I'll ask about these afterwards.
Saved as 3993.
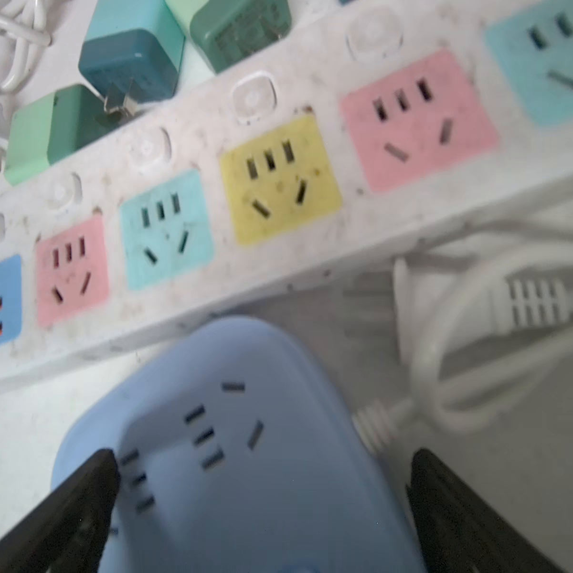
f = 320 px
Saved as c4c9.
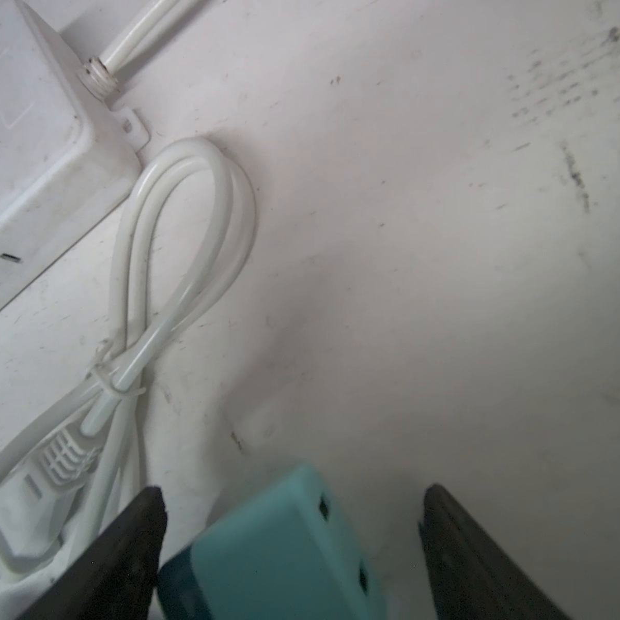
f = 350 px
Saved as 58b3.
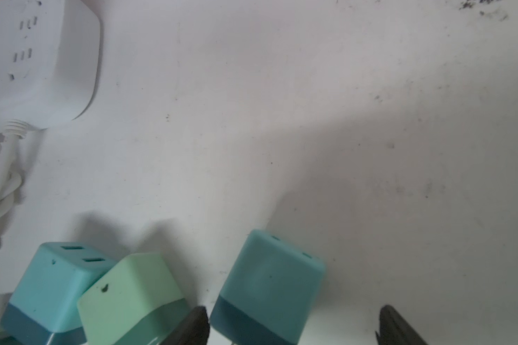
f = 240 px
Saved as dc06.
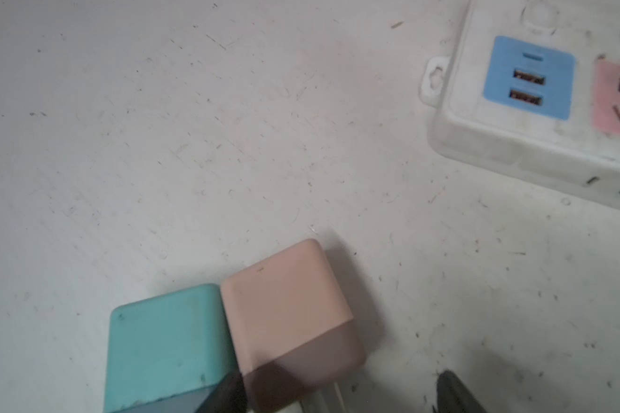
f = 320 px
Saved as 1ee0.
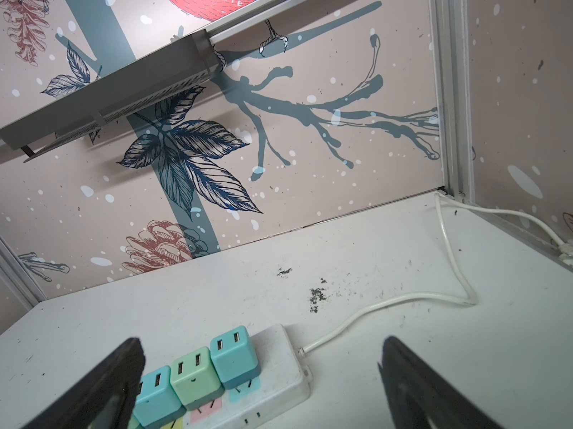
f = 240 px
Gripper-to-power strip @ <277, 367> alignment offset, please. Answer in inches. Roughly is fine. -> right by 1, down by 7
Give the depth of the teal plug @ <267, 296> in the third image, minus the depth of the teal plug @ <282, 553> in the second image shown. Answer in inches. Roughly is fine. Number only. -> 1
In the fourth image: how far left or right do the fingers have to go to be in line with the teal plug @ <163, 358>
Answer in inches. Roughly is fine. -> left by 2
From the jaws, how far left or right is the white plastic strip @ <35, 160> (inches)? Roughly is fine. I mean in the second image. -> left by 3
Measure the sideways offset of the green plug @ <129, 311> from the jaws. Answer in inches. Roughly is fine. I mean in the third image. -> left by 3
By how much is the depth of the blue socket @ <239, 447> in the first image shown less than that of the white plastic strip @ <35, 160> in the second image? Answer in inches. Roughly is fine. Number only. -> 1
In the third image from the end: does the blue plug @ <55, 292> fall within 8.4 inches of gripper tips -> yes
